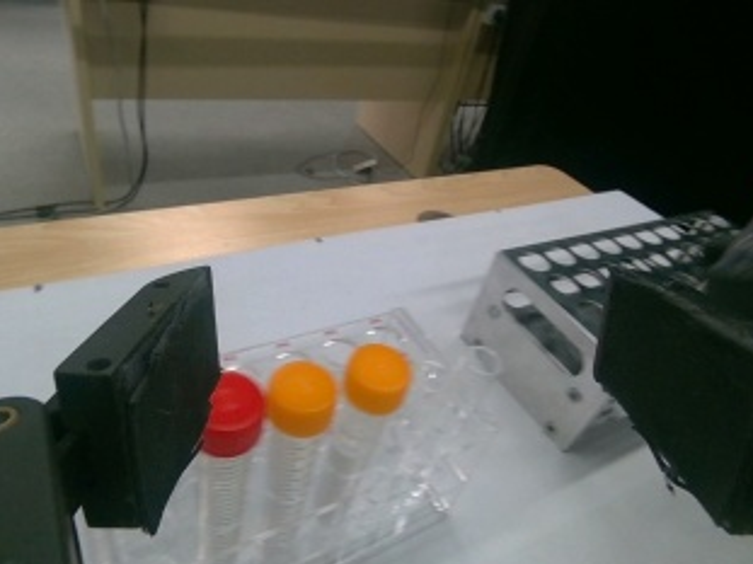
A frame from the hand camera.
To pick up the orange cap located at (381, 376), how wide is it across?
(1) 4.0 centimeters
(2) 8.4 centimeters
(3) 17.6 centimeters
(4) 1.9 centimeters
(4) 1.9 centimeters
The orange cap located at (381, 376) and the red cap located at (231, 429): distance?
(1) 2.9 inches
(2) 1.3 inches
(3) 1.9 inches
(3) 1.9 inches
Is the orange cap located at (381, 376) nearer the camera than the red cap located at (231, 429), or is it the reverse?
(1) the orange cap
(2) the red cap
(2) the red cap
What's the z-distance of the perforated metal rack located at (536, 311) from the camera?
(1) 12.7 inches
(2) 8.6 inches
(1) 12.7 inches
